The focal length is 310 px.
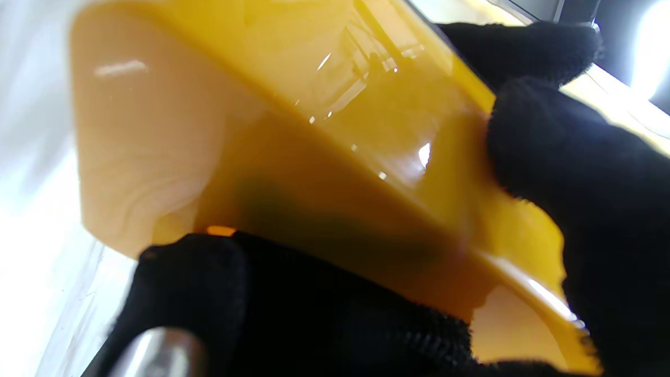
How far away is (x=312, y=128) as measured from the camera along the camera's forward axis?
7.1cm

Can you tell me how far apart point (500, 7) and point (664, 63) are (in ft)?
7.684

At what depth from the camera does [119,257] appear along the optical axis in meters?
0.408

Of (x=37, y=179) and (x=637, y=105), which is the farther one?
(x=637, y=105)

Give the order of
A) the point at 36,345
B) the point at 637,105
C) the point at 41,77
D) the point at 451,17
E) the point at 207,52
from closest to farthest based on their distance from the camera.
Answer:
1. the point at 207,52
2. the point at 41,77
3. the point at 36,345
4. the point at 451,17
5. the point at 637,105

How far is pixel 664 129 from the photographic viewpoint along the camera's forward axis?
95.3 centimetres

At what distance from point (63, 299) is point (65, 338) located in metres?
0.099

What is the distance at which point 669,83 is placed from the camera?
2.201 m

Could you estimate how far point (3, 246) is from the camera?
8.78 inches

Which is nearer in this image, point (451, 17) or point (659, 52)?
point (451, 17)

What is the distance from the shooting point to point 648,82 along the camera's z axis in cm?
218.8

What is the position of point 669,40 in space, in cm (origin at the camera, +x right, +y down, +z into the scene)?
(244.2, -108.1, 219.5)

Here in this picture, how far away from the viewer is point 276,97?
0.069m

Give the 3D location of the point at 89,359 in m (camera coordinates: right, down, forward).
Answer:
(-0.421, 0.293, 0.514)

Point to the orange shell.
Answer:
[289, 124]

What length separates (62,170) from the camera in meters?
0.237

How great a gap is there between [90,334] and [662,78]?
134.81 inches

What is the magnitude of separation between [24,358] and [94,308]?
0.321 ft
